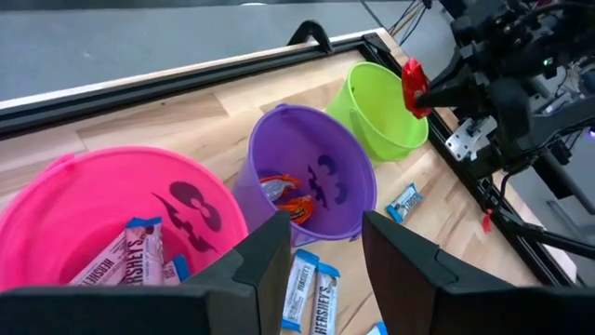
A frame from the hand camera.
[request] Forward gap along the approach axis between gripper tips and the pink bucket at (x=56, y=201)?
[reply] 8.5 centimetres
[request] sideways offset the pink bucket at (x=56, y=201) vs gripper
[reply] 17.6 centimetres left
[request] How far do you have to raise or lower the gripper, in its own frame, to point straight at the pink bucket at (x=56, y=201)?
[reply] 3.3 centimetres down
